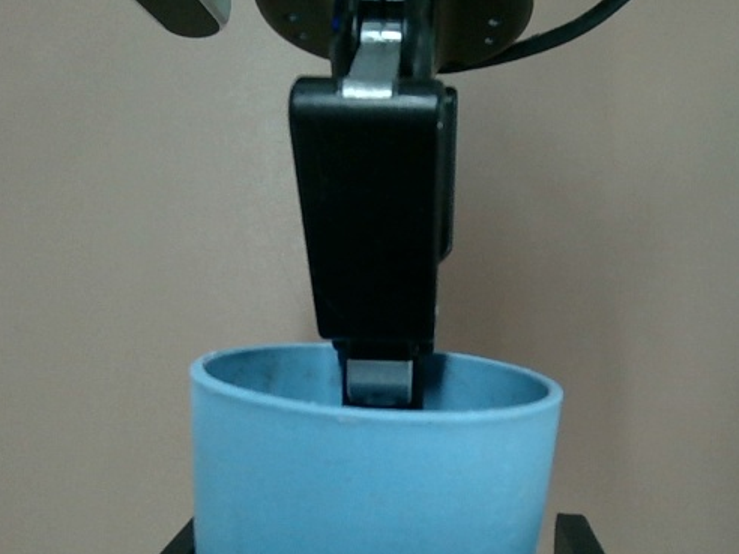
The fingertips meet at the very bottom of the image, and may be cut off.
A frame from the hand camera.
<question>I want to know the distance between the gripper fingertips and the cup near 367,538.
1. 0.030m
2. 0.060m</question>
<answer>2. 0.060m</answer>
